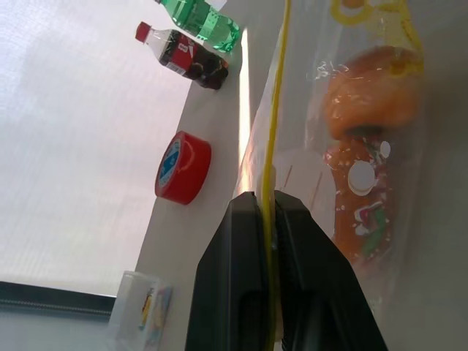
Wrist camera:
I'd like to know the width of the orange snack located at (356,161). Report lengths in centimeters. Round it. Format: JSON
Answer: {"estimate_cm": 3}
How long is the orange snack located at (356,161) in actual size in centimeters? Round it. Format: JSON
Answer: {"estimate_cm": 7}
